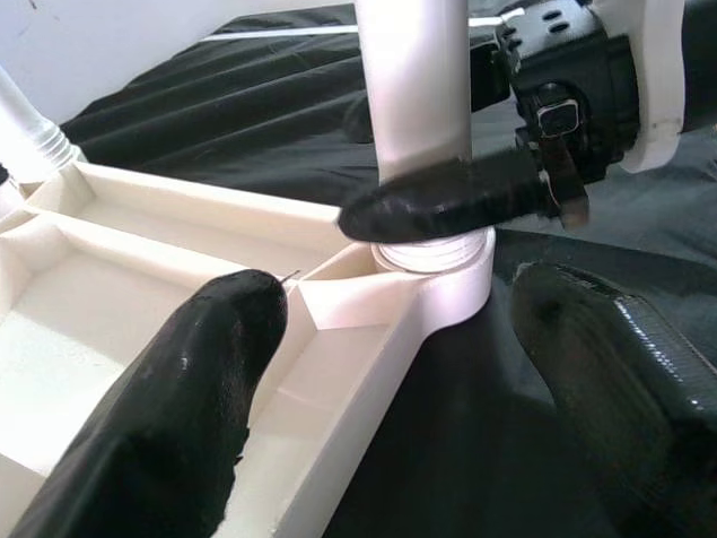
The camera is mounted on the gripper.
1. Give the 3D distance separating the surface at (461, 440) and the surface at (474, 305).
58 mm
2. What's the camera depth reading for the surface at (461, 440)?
172 mm
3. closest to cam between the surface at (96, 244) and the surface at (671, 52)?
the surface at (671, 52)
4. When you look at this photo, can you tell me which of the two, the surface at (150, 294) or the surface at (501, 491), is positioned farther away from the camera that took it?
the surface at (150, 294)
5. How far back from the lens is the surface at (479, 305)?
205 mm
